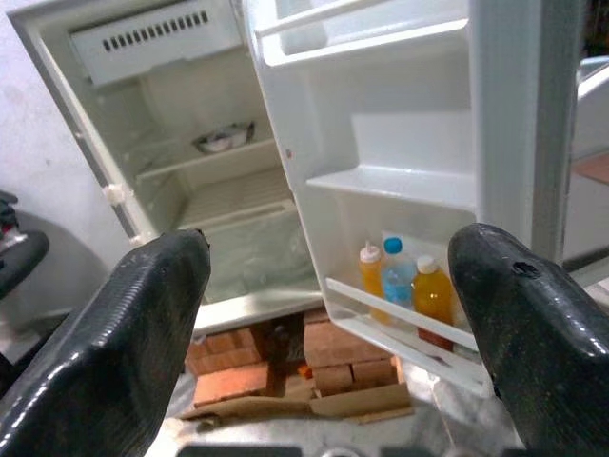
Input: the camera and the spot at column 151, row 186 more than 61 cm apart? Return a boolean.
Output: true
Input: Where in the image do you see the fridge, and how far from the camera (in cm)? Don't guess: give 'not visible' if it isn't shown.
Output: column 381, row 143, 59 cm
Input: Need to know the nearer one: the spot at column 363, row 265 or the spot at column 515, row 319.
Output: the spot at column 515, row 319
